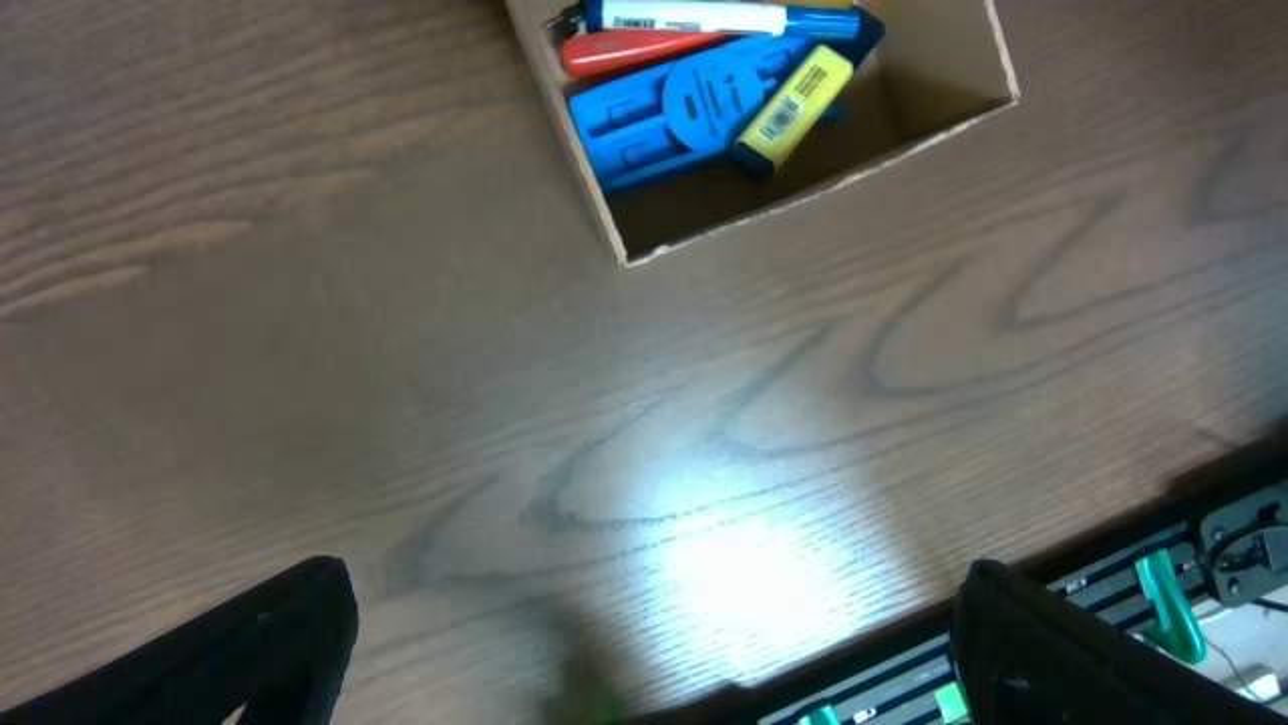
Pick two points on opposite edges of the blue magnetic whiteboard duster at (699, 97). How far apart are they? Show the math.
Actual span ≈ 5.2 cm
Opposite edges: (686, 58), (719, 155)
Span in pixels = √((719 − 686)² + (155 − 58)²) = 102 px
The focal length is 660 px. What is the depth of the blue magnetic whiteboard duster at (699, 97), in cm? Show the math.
Depth = focal length × actual span / span in pixels = 660 × 5.2 / 102 = 33.6 cm
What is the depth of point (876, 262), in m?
0.389
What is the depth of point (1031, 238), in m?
0.396
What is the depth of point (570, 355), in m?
0.380
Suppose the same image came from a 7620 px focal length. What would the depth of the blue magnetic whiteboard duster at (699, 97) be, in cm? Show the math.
Depth = focal length × actual span / span in pixels = 7620 × 5.2 / 102 = 388.5 cm
